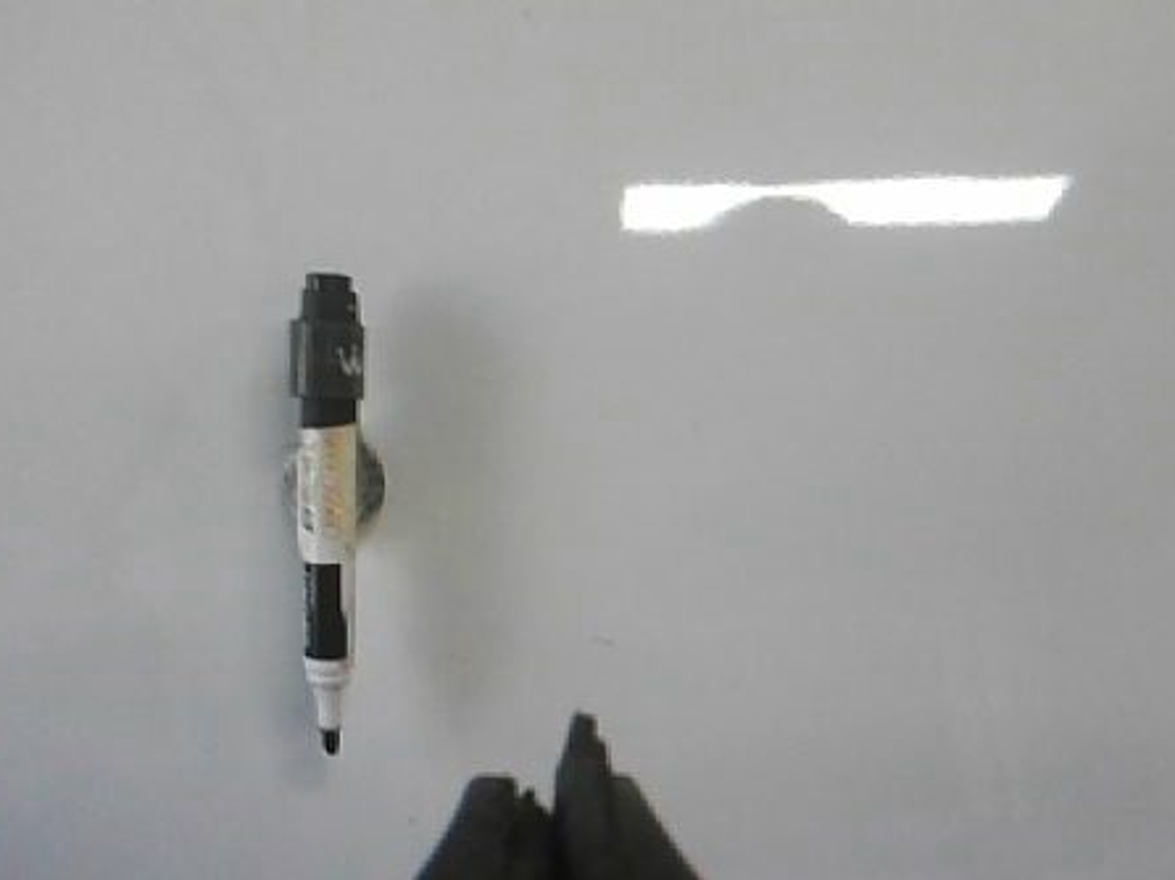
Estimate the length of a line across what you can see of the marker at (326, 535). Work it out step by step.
Real size ≈ 13.7 cm
Edge pixels: (326, 275), (326, 749)
Size in the image = 749 − 275 = 474 px
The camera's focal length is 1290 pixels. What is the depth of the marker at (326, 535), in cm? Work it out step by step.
Distance from the camera = focal length × real size ÷ size in the image = 1290 × 13.7 ÷ 474 = 37.3 cm
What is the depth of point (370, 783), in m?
0.409
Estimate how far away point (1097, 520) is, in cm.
39.5
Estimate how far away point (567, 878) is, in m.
0.110
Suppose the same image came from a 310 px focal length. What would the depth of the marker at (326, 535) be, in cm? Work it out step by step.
Distance from the camera = focal length × real size ÷ size in the image = 310 × 13.7 ÷ 474 = 9.0 cm
